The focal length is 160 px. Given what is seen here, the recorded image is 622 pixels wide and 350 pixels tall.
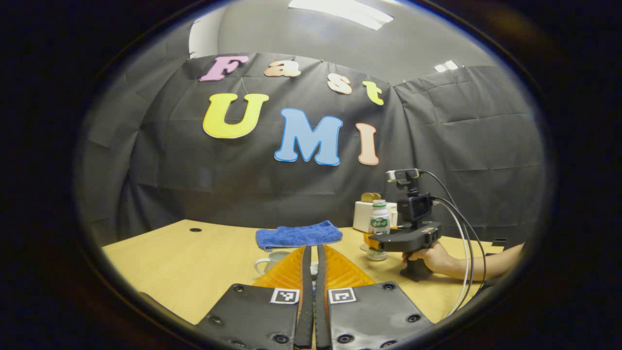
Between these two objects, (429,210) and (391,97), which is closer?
(429,210)

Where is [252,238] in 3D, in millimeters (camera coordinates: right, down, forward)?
(-259, 284, 571)

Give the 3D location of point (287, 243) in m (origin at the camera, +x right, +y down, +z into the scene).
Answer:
(-0.098, 0.259, 0.506)

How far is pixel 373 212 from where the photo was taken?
39.1 centimetres

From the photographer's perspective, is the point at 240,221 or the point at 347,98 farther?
the point at 347,98

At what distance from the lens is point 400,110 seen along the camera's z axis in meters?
1.010

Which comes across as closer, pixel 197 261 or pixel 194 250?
pixel 197 261

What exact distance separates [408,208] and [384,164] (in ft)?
2.509

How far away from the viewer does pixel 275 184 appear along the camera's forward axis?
2.520 ft

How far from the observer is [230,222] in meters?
0.692

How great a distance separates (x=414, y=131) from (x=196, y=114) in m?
1.433

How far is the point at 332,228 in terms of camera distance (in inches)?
26.71

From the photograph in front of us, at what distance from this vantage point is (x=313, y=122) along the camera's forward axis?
839 millimetres

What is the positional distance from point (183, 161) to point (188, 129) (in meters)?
0.209

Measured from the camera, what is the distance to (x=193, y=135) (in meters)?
0.624

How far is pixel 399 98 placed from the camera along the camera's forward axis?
3.423ft

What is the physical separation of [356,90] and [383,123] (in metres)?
0.347
